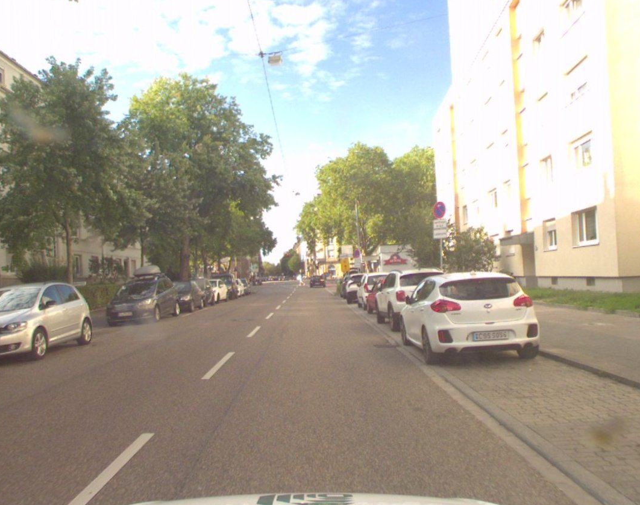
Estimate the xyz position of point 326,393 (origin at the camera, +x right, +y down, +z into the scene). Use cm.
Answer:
(7, 175, 726)

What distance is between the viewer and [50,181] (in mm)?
21813

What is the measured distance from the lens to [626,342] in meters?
10.2

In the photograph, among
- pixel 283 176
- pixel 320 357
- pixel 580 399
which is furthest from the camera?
pixel 283 176

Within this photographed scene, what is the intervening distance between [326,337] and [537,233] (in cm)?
1770

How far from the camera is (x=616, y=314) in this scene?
14704mm

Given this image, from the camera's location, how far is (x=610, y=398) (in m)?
6.47

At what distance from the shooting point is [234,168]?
4426cm

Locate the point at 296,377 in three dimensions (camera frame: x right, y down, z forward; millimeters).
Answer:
(-362, 1822, 8513)

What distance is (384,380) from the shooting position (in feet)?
27.0

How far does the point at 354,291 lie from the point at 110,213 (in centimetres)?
1245

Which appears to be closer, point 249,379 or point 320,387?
point 320,387

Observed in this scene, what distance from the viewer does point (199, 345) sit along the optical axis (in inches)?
493

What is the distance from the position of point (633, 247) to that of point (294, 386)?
16095mm

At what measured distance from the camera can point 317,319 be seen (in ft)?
65.1

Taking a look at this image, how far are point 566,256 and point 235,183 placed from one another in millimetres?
30335

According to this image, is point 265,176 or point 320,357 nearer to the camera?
point 320,357

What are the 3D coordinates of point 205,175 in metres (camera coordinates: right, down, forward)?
(-8.82, -5.78, 44.42)

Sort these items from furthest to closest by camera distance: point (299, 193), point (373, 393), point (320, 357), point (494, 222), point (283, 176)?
point (299, 193) > point (283, 176) > point (494, 222) > point (320, 357) > point (373, 393)

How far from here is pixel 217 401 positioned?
685cm

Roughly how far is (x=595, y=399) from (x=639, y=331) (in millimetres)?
5842

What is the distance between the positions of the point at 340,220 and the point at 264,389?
224ft

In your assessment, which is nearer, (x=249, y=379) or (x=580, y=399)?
(x=580, y=399)
